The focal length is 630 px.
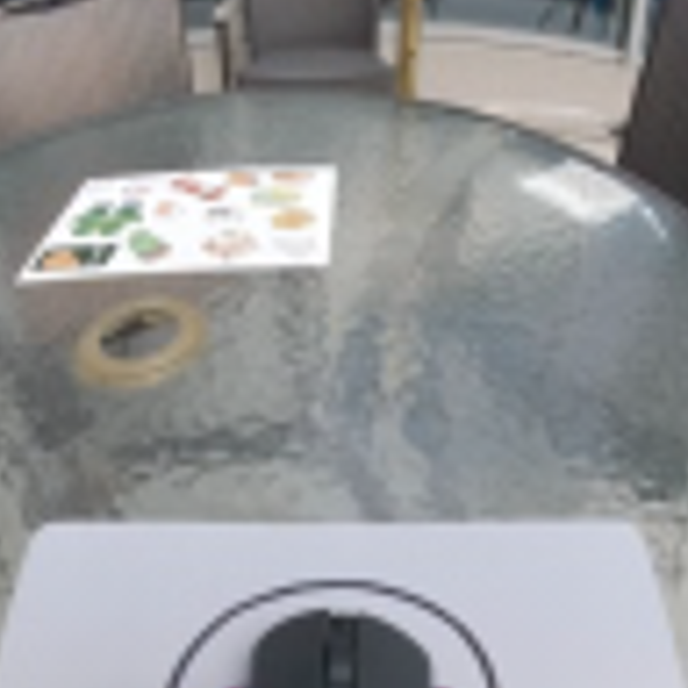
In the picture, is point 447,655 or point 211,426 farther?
point 211,426

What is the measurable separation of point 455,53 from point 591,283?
8.432 feet

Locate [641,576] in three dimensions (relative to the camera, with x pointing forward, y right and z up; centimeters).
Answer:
(22.6, 12.5, -9.1)

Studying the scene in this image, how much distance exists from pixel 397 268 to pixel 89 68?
3.533 ft

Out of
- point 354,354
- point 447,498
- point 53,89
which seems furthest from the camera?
point 53,89

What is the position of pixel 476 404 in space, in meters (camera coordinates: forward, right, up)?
(0.303, 0.065, -0.029)

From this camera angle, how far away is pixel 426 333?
0.35m

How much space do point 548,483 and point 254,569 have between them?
5.29 inches

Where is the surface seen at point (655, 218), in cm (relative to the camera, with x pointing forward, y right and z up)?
(47.5, 25.9, 11.5)

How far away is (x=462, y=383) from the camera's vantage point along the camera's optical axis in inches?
12.40

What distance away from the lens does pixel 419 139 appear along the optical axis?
56.9 cm

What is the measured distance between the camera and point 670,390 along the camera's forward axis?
1.036 ft

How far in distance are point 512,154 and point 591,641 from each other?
0.46 m

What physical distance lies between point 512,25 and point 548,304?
2.82 metres

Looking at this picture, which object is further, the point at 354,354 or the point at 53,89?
the point at 53,89

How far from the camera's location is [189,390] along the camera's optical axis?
1.016ft

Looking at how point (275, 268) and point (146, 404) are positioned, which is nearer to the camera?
point (146, 404)

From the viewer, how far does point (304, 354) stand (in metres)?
0.33

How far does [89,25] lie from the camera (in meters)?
1.11

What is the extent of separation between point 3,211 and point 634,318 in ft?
1.65

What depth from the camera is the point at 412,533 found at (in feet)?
0.80

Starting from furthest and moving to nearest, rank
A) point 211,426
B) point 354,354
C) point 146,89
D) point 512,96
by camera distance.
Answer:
point 512,96 → point 146,89 → point 354,354 → point 211,426

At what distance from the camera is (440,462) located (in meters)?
0.28
